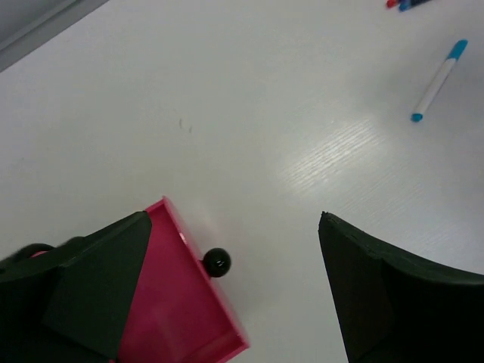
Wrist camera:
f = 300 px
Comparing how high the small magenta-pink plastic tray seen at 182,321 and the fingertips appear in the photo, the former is lower.
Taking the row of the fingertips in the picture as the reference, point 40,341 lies below it.
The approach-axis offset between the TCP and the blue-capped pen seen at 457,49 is 0.296 meters.
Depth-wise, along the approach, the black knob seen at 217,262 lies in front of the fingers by 0.049 meters.
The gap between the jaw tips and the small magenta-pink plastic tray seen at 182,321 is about 0.217 meters.
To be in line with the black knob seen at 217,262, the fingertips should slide 0.021 meters to the left.
